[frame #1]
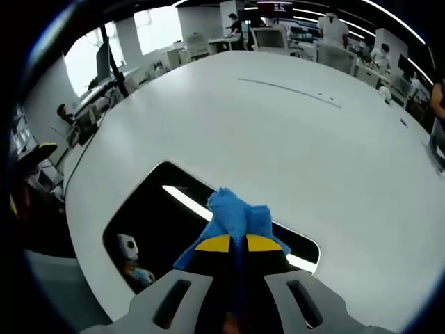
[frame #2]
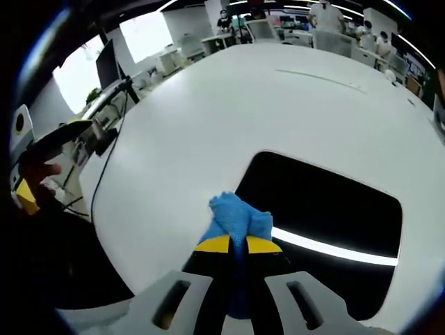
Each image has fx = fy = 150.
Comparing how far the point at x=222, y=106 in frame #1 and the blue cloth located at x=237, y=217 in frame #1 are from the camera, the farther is the point at x=222, y=106 in frame #1.
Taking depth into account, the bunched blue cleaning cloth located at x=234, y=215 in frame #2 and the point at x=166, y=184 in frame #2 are one hundred nineteen millimetres apart.
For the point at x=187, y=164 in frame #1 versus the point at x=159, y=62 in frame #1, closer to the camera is the point at x=187, y=164 in frame #1.
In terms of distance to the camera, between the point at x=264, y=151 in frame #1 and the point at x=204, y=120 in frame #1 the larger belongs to the point at x=204, y=120 in frame #1.
